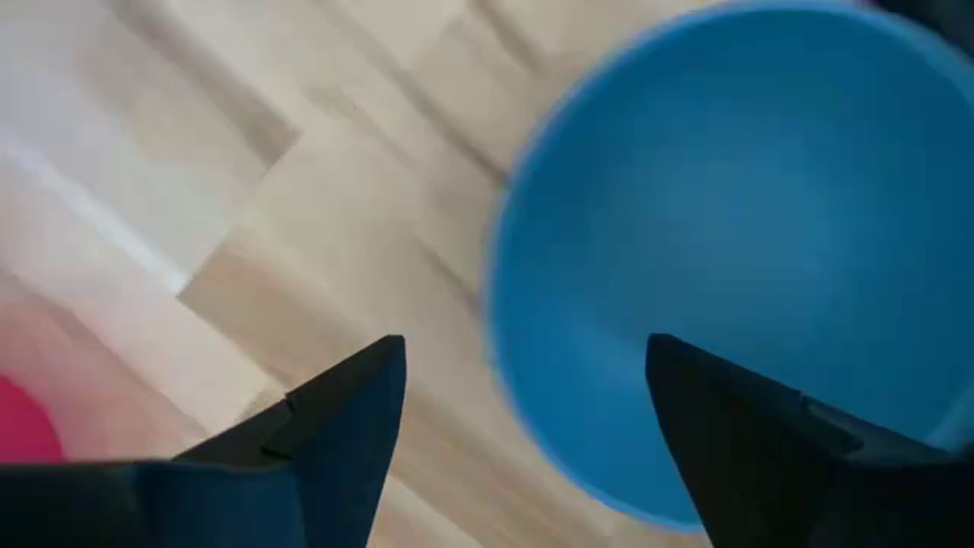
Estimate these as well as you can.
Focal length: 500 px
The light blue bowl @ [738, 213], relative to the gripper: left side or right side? right
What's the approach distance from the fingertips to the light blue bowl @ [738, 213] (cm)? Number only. 7.5
